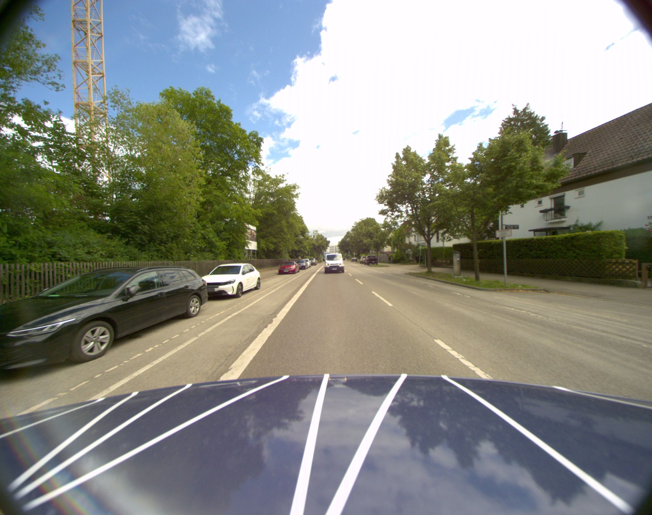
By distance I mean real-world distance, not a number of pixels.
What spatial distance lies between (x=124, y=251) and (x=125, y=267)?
1.26 metres

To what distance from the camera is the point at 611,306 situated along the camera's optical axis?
7.17 meters

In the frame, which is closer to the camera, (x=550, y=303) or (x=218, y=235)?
(x=550, y=303)

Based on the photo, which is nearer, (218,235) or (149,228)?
(149,228)

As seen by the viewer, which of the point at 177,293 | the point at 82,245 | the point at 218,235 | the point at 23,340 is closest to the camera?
the point at 23,340

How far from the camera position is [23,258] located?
6749 mm

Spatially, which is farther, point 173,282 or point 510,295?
point 510,295

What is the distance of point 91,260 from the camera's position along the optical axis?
8.39m

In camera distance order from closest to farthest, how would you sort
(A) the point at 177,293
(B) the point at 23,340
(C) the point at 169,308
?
(B) the point at 23,340 < (C) the point at 169,308 < (A) the point at 177,293

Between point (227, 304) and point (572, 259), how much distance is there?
15780mm

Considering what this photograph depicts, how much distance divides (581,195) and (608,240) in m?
11.8

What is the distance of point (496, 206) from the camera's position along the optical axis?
1138cm

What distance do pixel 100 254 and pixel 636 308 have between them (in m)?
18.3

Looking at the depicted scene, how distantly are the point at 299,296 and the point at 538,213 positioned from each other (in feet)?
68.0

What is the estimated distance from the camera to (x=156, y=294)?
5.22m

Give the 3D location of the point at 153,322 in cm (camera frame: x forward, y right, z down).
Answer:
(497, -377, 135)

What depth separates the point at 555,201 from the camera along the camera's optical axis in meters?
17.3

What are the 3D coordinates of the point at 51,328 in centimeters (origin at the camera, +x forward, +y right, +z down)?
(332, -399, 98)

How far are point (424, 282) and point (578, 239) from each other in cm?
697

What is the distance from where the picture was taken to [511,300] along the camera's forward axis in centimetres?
824

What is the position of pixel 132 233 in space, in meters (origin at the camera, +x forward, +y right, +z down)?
(11.06, -9.39, -1.28)

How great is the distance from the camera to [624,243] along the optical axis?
39.0ft

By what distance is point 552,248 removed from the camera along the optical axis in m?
11.9
